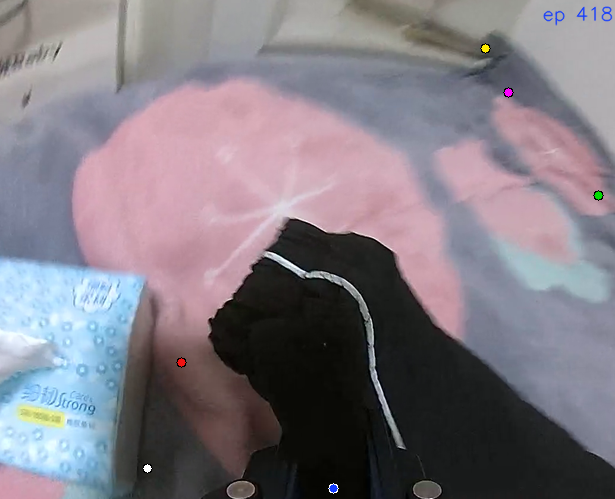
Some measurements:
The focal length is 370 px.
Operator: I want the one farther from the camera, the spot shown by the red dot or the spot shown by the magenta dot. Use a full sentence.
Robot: In terms of distance to the camera, between the spot shown by the red dot and the spot shown by the magenta dot the larger belongs to the spot shown by the magenta dot.
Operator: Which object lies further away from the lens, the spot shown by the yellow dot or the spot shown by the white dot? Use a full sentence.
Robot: When the spot shown by the yellow dot and the spot shown by the white dot are compared by camera distance, the farther is the spot shown by the yellow dot.
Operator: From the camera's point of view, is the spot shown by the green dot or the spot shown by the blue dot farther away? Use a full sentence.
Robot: Out of the spot shown by the blue dot and the spot shown by the green dot, the one further from the camera is the spot shown by the green dot.
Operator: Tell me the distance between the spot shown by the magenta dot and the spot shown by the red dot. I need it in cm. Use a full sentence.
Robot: The vector from the spot shown by the magenta dot to the spot shown by the red dot has a length of 80.5 cm.
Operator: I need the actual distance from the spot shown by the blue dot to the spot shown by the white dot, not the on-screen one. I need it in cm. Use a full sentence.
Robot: Going straight from the spot shown by the blue dot to the spot shown by the white dot covers 11.2 cm.
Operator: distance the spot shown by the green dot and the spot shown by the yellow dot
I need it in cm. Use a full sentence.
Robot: The distance of the spot shown by the green dot from the spot shown by the yellow dot is about 42.6 cm.
